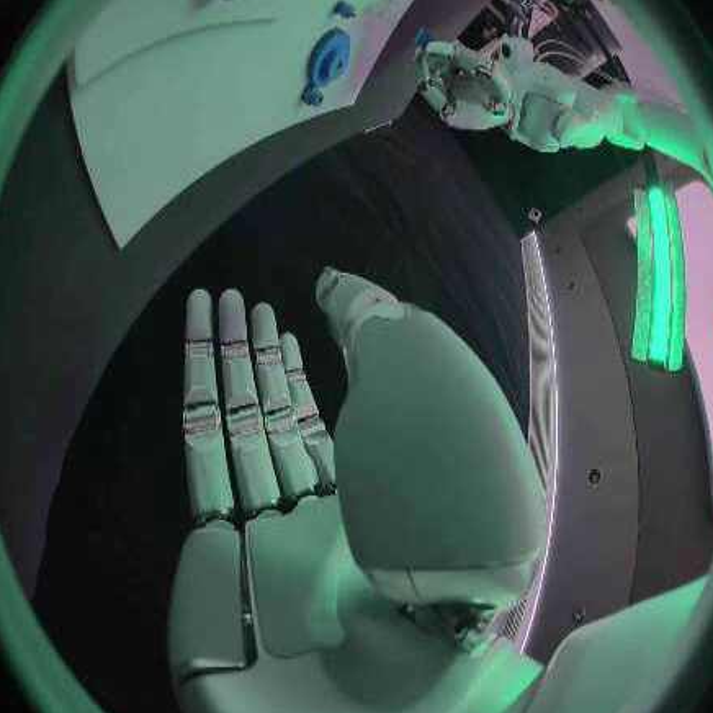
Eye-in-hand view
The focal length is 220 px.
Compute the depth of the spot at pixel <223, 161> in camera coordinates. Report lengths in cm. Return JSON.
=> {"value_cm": 16.9}
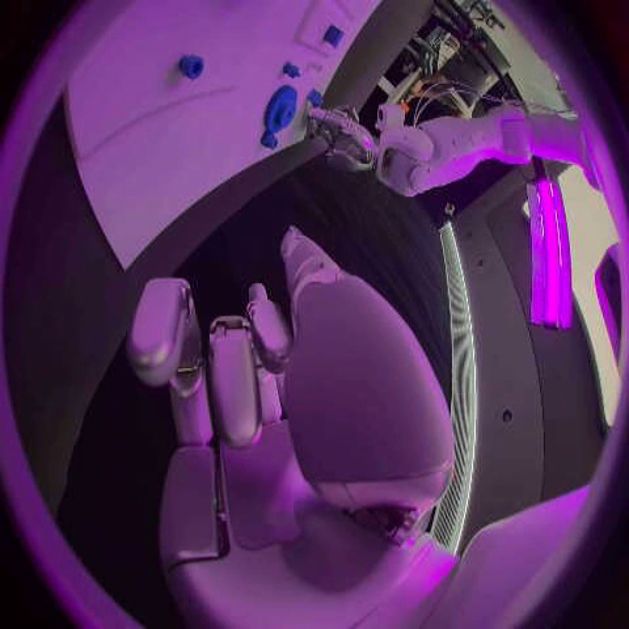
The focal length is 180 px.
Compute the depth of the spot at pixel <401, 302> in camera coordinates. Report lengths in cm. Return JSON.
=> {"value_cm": 115.7}
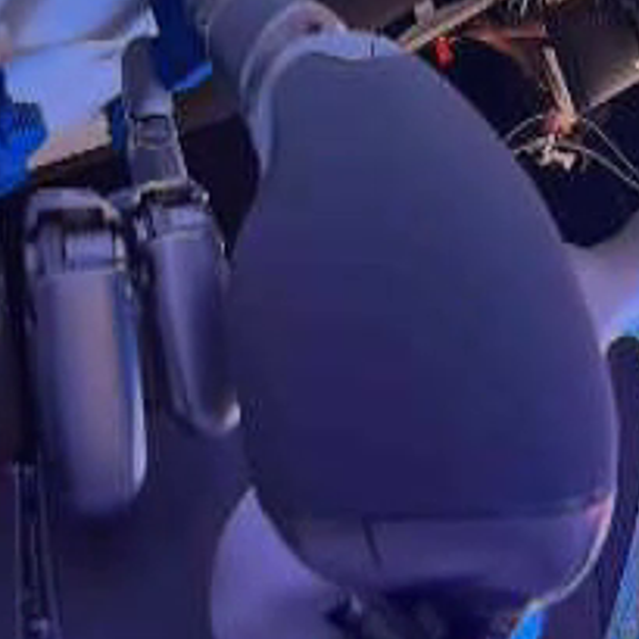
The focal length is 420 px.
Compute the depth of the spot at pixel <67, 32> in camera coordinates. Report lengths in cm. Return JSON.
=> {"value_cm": 9.5}
